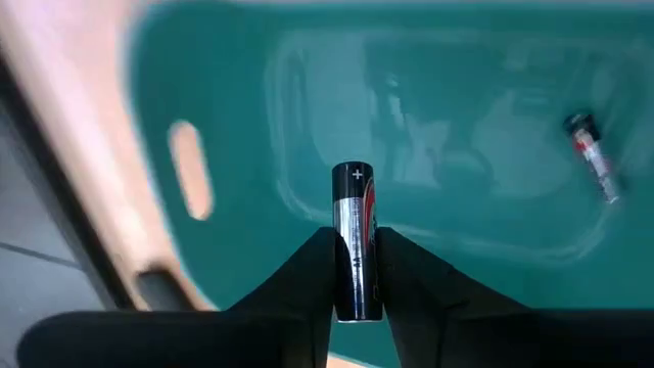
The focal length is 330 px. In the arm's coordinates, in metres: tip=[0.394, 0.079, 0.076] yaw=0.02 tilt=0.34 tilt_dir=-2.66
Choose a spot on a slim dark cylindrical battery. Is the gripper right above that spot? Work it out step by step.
Slim dark cylindrical battery: at (358, 302)
Going straight down, the gripper lands at: (360, 245)
Offset right in the image ≈ 0.006 m
Offset up in the image ≈ 0.000 m
Image right, in the arm's axes = (cos(yaw), sin(yaw)) = (cos(0.02), sin(0.02)) = (1.000, 0.020)
Image up, in the arm's axes = (-sin(yaw), cos(yaw)) = (-0.020, 1.000)
Move = offset right × image right + offset up × image up = 0.006 × (1.000, 0.020) + 0.000 × (-0.020, 1.000) = (0.006, 0.000) m
New position = tip + move = (0.394, 0.079) + (0.006, 0.000) = (0.400, 0.079) m
Distance to move = √(0.006² + 0.000²) = 0.006 m
Lined up (within 0.02 m)? 0.006 < 0.02, so yes
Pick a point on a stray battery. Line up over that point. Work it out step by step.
Stray battery: at (582, 131)
Going straight down, the gripper lands at: (360, 245)
Offset right in the image ≈ 0.080 m
Offset up in the image ≈ 0.021 m
Image right, in the arm's axes = (cos(yaw), sin(yaw)) = (cos(0.02), sin(0.02)) = (1.000, 0.020)
Image up, in the arm's axes = (-sin(yaw), cos(yaw)) = (-0.020, 1.000)
Move = offset right × image right + offset up × image up = 0.080 × (1.000, 0.020) + 0.021 × (-0.020, 1.000) = (0.080, 0.023) m
New position = tip + move = (0.394, 0.079) + (0.080, 0.023) = (0.474, 0.102) m
Distance to move = √(0.080² + 0.023²) = 0.083 m
Lined up to begin with (within 0.02 m)? 0.083 ≥ 0.02, so no
